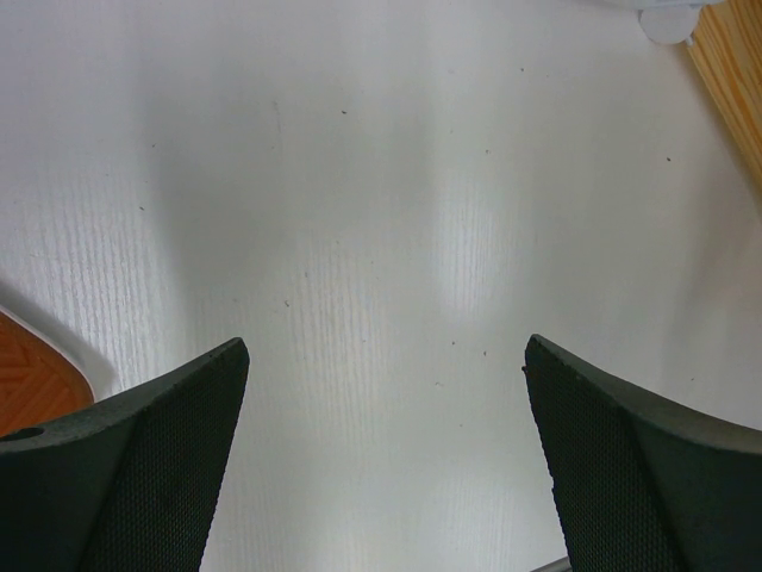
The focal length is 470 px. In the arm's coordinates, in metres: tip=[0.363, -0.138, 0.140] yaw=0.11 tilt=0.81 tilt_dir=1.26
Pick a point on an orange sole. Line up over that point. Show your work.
Orange sole: pixel (43, 387)
Spot straight below the gripper: (294, 288)
Offset right in the image ≈ -0.118 m
Offset up in the image ≈ -0.033 m
Image right, in the arm's axes = (cos(yaw), sin(yaw)) = (cos(0.11), sin(0.11)) = (0.994, 0.110)
Image up, in the arm's axes = (-sin(yaw), cos(yaw)) = (-0.110, 0.994)
Move = offset right · image right + offset up · image up = -0.118 · (0.994, 0.110) + (-0.033) · (-0.110, 0.994) = (-0.114, -0.046) m
New position = tip + move = (0.363, -0.138) + (-0.114, -0.046) = (0.249, -0.184) m
Length of the move = √((-0.114)² + (-0.046)²) = 0.123 m
Lined up before the move (within 0.02 m)? 0.123 ≥ 0.02, so no
